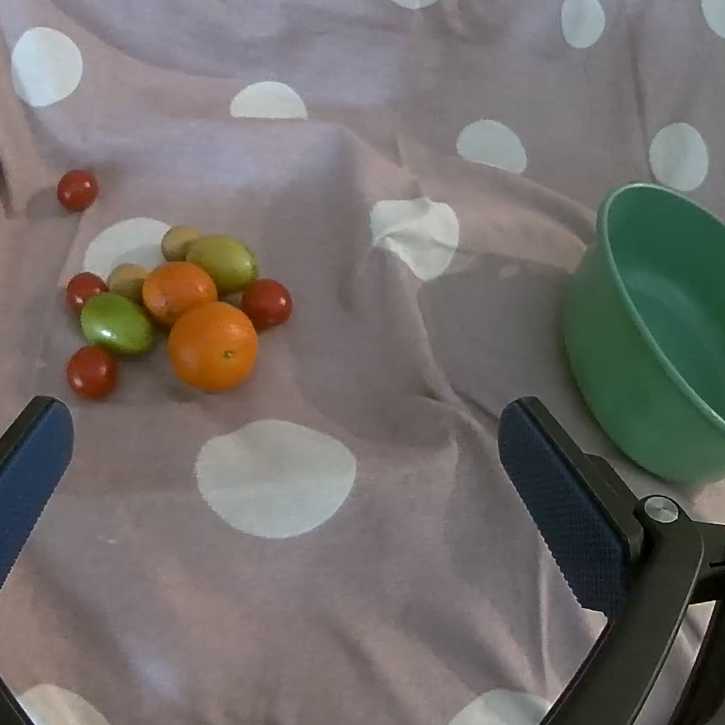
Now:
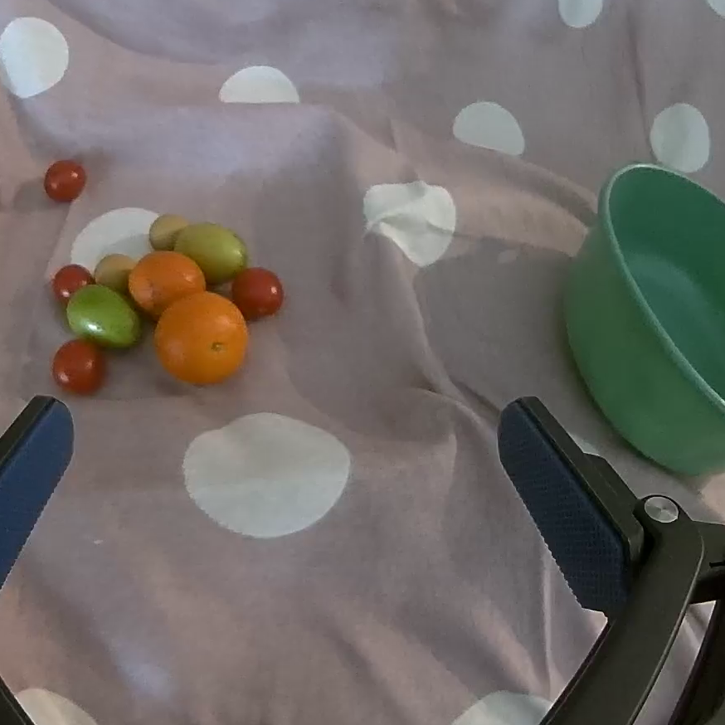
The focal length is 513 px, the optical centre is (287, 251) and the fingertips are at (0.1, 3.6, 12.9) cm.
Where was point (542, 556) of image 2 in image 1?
[540, 558]
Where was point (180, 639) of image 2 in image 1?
[189, 636]
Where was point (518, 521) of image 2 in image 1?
[517, 524]
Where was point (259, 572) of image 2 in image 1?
[267, 572]
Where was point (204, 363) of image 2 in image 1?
[215, 370]
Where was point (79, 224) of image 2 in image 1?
[91, 233]
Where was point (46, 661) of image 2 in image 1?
[57, 658]
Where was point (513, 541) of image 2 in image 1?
[511, 544]
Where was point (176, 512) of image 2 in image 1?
[188, 513]
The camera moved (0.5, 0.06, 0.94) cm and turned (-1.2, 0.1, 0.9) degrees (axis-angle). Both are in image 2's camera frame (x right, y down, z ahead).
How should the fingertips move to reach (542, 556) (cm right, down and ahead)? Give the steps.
Match in image 1: (540, 558)
Lens distortion: too large to triangulate
Depth by eye ≈ 16.9 cm
Right of the camera ≈ 10.8 cm
Down from the camera ≈ 12.9 cm
Offset = (right, down, depth) − fingertips = (10.8, 12.9, 16.9) − (0.1, 3.6, 12.9) = (10.7, 9.3, 4.0) cm
Between the fingers? no
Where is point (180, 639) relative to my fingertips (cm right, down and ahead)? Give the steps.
Match in image 1: (189, 636)
Lens distortion: too large to triangulate
Depth by eye ≈ 15.9 cm
Right of the camera ≈ -4.3 cm
Down from the camera ≈ 15.6 cm
Offset = (right, down, depth) − fingertips = (-4.3, 15.6, 15.9) − (0.1, 3.6, 12.9) = (-4.4, 12.0, 3.0) cm
Between the fingers? no
